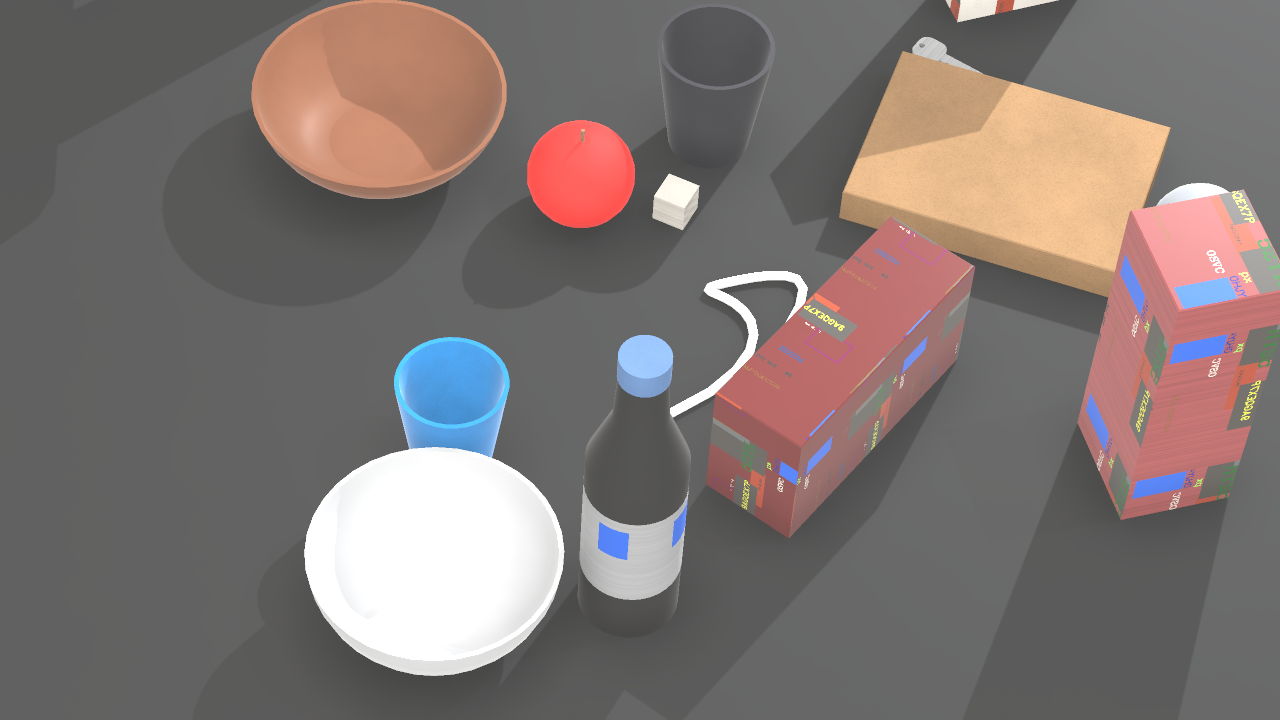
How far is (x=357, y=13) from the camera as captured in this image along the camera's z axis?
2.19m

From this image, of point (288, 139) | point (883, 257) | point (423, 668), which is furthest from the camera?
point (288, 139)

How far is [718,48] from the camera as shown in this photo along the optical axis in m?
2.17

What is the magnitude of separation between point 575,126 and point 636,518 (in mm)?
355

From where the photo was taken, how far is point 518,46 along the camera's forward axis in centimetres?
224.0

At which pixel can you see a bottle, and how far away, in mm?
(634, 499), 1840 mm

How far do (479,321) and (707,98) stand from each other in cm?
20.4

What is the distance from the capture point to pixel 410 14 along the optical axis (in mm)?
2192

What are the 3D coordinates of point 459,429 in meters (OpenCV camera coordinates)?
(-0.106, 0.041, 1.945)

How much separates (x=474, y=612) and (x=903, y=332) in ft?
1.00

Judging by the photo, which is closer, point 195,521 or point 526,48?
point 195,521

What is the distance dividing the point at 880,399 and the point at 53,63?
24.37 inches

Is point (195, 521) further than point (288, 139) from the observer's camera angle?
No

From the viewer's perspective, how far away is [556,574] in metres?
1.90

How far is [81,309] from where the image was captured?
6.834 feet

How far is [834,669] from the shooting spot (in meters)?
1.94

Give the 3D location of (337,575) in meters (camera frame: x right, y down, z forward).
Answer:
(-0.178, 0.127, 1.941)

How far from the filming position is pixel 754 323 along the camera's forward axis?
209.3cm

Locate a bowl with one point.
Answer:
[434,559]
